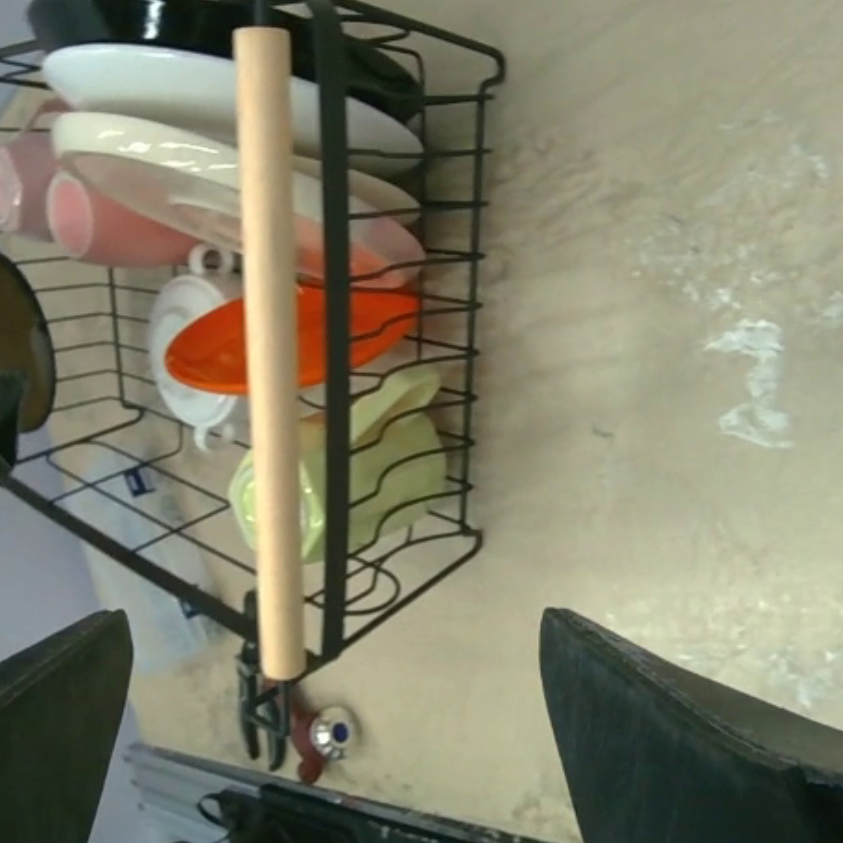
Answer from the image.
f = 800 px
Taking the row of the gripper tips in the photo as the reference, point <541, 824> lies below it.
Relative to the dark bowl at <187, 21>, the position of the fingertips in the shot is lower.
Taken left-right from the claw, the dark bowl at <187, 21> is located 6 centimetres left.
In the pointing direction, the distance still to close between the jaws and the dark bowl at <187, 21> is 27 centimetres.
